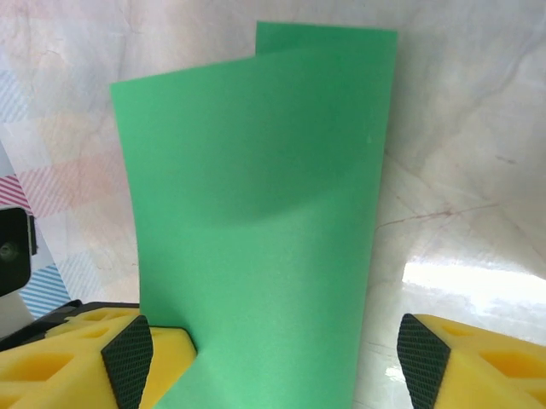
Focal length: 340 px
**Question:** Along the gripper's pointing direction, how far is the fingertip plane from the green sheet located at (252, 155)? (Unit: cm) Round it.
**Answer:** 5cm ahead.

